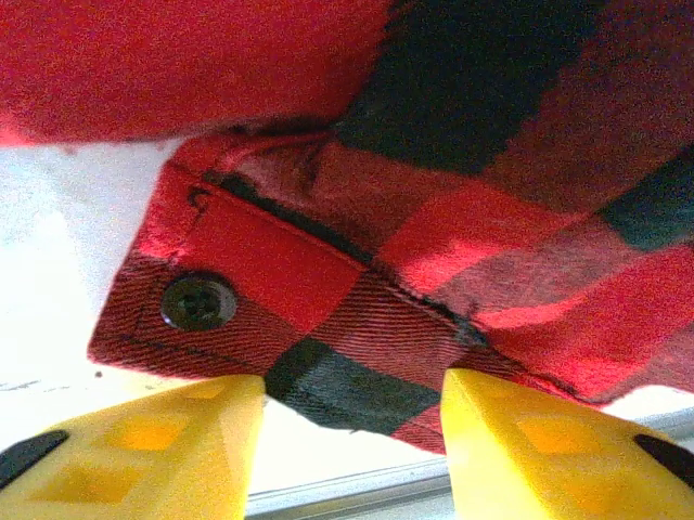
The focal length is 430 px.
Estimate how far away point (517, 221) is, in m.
0.071
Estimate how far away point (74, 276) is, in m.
0.066
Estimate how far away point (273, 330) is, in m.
0.077
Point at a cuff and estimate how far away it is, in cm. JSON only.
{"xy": [282, 293], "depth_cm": 7.3}
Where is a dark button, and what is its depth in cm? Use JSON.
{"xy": [198, 301], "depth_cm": 7.0}
